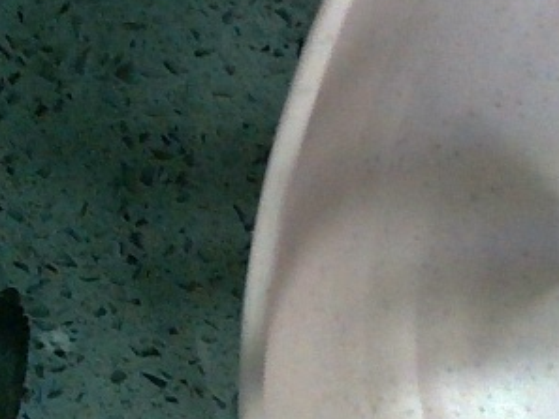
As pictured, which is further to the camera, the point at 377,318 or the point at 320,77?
the point at 377,318

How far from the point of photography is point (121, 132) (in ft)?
0.343

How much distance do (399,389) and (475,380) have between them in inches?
0.50

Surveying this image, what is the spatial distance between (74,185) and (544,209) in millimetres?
70

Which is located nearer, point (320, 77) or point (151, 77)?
point (320, 77)

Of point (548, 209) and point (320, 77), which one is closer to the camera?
point (320, 77)

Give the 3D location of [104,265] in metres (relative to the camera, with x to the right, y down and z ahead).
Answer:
(-0.025, 0.008, 0.107)

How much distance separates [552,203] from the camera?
11.5 centimetres

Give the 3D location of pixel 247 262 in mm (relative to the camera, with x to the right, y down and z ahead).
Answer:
(-5, 8, 111)

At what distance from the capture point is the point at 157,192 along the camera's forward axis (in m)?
0.107

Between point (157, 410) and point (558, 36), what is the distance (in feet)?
0.266

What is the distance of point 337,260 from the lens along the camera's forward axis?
105 millimetres

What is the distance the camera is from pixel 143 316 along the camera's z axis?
4.32 inches

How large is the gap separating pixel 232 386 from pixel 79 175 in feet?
0.127

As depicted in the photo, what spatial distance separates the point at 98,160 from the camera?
0.105 meters

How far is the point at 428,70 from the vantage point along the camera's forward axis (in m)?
0.108

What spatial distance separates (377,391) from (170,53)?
0.057 m

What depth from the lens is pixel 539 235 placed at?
116 millimetres

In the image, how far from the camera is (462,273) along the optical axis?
0.377 feet

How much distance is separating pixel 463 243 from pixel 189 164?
0.043 metres

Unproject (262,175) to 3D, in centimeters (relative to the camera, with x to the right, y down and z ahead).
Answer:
(-0.2, -0.5, 10.9)
